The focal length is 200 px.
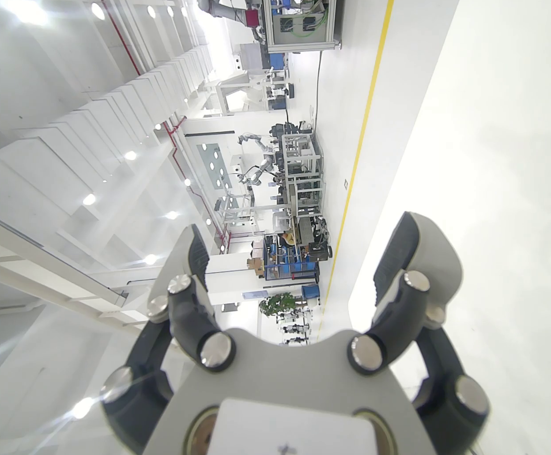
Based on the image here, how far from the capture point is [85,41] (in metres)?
3.749

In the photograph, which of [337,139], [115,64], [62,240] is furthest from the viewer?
[115,64]

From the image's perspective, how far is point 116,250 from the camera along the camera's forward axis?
4765 millimetres

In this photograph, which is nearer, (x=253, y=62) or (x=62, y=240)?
(x=62, y=240)

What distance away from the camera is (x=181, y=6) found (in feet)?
16.924

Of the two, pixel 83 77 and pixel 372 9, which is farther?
pixel 83 77

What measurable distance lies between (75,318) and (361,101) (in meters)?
5.939

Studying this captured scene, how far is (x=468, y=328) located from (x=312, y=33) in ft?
10.041

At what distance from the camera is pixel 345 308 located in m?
3.280

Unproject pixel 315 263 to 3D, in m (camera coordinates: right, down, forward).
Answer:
(1.091, 0.950, 5.284)

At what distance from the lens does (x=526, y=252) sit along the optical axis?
17.0 centimetres

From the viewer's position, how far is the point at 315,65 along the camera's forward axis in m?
3.278

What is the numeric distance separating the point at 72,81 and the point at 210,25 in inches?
155.54

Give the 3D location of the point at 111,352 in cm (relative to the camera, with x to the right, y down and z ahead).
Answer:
(-344.7, 262.4, 478.2)

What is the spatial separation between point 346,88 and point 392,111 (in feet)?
3.742

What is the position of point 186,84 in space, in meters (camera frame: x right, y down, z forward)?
(-2.344, -3.831, 5.190)

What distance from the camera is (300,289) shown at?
5.635 meters

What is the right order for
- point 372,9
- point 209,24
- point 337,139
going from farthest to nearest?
point 209,24
point 337,139
point 372,9

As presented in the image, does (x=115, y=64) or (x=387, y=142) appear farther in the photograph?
(x=115, y=64)

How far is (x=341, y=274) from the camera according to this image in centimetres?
329.1

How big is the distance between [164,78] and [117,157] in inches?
94.95

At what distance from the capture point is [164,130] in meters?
5.725

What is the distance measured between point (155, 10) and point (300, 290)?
8.040 meters
